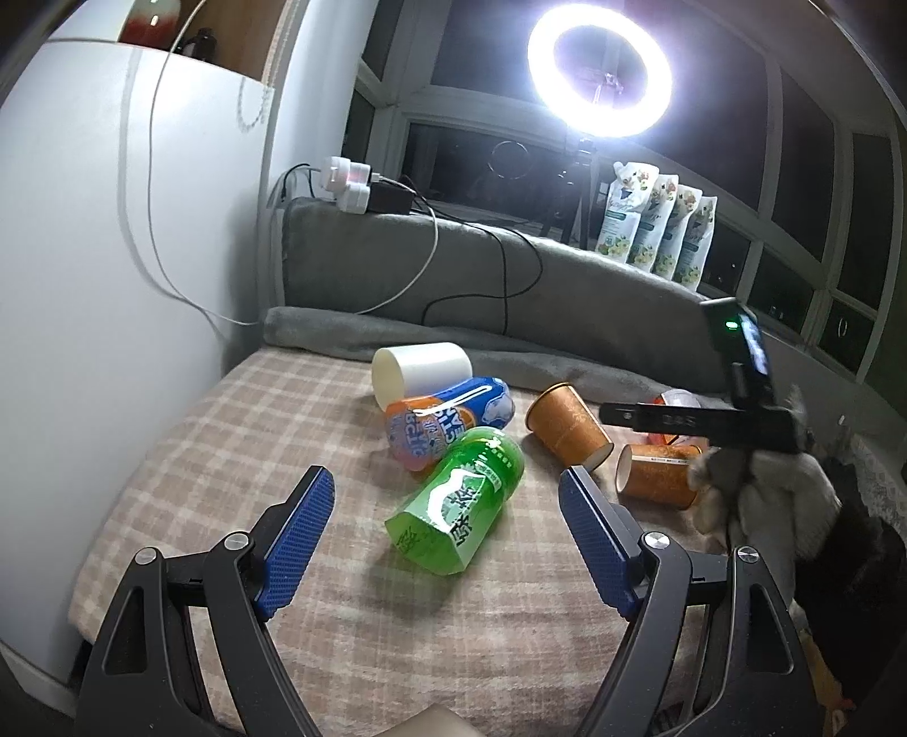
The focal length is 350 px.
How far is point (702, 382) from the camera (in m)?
0.516
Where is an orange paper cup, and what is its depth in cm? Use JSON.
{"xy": [559, 418], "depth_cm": 34.3}
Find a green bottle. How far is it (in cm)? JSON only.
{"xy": [439, 528], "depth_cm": 19.4}
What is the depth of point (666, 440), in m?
0.343
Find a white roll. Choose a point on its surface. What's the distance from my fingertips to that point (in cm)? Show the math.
Where the fingertips would meet: pixel (446, 468), depth ~ 13.1 cm
White roll: pixel (404, 372), depth ~ 33.8 cm
Ahead = object depth - fingertip depth = 33.8 - 13.1 = 20.7 cm
Right of the fingertips ~ -4.1 cm
Down from the fingertips ~ -4.0 cm
Distance = sqrt(ahead**2 + right**2 + down**2) = sqrt(20.7**2 + (-4.1)**2 + (-4.0)**2) = 21.5 cm
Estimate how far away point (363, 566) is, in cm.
21.5
